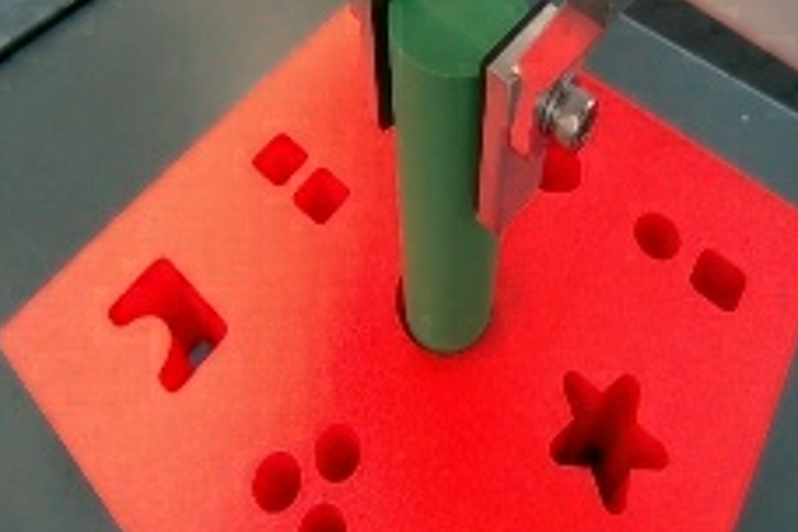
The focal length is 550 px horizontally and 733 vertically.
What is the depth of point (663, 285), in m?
0.203
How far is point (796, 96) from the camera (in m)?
0.309
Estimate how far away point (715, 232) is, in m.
0.213
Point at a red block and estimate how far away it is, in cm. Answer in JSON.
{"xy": [330, 502], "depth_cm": 16.8}
